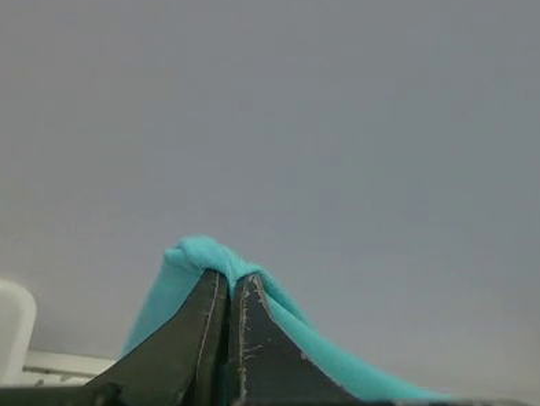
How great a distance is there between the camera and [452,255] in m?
0.551

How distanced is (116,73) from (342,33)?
0.167 meters

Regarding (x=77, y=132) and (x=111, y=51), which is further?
(x=77, y=132)

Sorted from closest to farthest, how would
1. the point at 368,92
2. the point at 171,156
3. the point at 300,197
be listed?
the point at 368,92
the point at 171,156
the point at 300,197

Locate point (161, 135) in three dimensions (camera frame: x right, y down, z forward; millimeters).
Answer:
(-87, -54, 429)

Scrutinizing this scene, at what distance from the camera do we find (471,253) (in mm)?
551

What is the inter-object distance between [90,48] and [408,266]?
0.372m

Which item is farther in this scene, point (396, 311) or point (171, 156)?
point (396, 311)

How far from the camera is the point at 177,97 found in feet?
1.329

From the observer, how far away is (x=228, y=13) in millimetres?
361

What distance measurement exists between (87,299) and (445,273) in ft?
1.250

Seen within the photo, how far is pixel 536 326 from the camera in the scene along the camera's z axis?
653 mm

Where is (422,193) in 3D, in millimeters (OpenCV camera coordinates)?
(139, -9, 489)

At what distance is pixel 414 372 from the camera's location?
0.709 metres

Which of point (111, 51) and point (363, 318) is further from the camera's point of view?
point (363, 318)

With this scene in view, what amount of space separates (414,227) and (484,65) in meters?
0.175

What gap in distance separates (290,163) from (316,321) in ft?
0.778

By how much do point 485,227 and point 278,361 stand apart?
1.597ft

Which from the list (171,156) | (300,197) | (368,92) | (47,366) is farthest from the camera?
(47,366)

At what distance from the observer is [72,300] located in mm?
567

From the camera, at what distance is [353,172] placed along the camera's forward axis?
1.532 feet

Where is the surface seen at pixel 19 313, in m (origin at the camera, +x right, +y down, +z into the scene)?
(-0.247, 0.108, 0.524)

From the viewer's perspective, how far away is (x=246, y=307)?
0.112 meters
